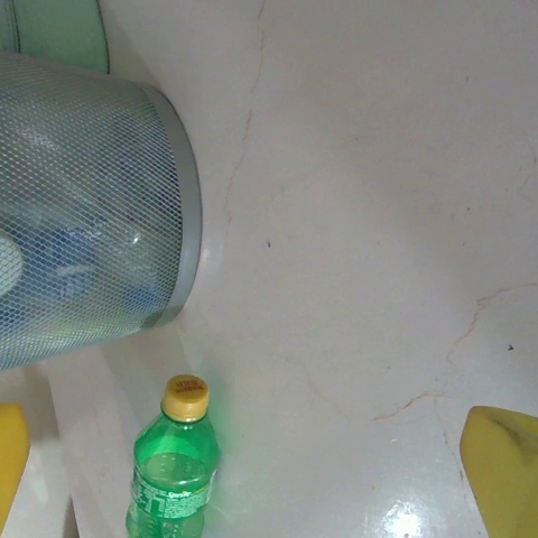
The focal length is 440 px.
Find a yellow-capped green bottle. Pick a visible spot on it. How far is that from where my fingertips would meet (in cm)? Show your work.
Where the fingertips would meet: pixel (245, 426), depth ≈ 9.4 cm
Yellow-capped green bottle: pixel (177, 447), depth ≈ 29.4 cm
Ahead = object depth − fingertip depth = 29.4 − 9.4 = 20.0 cm
Right of the fingertips ≈ -4.2 cm
Down from the fingertips ≈ 8.6 cm
Distance = √(ahead² + right² + down²) = √(20.0² + (-4.2)² + 8.6²) = 22.2 cm
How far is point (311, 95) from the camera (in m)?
0.23
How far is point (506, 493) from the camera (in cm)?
8.1
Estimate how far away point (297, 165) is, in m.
0.24
